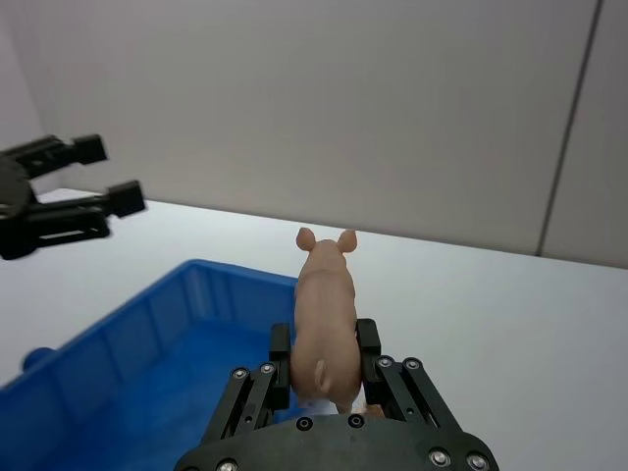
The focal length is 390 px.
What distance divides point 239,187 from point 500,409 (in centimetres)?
51.6

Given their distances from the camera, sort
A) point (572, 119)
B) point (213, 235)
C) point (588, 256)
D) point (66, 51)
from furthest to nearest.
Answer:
point (66, 51)
point (213, 235)
point (588, 256)
point (572, 119)

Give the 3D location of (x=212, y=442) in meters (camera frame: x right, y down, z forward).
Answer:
(-0.028, 0.057, 0.106)

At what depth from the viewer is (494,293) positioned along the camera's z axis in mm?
449

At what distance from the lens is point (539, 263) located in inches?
19.61

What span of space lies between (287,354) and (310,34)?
19.43 inches

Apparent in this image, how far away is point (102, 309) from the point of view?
1.509ft

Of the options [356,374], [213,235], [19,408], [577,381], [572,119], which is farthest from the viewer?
[213,235]

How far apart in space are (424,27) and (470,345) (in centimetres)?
37.1

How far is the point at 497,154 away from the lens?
1.602 ft

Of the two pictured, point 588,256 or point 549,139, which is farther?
point 588,256

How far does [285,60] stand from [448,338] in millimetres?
429

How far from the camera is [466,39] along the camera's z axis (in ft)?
1.479

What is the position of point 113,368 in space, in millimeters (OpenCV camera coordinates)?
(-171, 114, 330)

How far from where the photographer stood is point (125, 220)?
68.2 centimetres

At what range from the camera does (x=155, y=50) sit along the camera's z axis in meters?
0.622

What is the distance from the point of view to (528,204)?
499mm

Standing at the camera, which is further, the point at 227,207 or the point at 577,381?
the point at 227,207

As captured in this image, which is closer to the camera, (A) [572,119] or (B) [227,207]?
(A) [572,119]

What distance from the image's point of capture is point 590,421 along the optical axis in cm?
29.9

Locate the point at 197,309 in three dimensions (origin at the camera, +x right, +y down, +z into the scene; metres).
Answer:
(-0.124, 0.080, 0.417)

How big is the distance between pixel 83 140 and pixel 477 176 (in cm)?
45.0

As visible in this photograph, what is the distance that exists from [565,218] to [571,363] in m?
0.211
